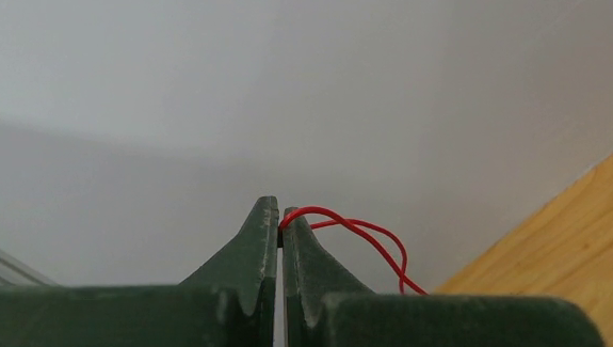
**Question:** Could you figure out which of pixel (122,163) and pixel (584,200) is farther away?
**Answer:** pixel (584,200)

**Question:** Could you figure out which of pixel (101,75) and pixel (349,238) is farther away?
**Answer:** pixel (349,238)

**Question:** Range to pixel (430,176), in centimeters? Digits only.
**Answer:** 66.2

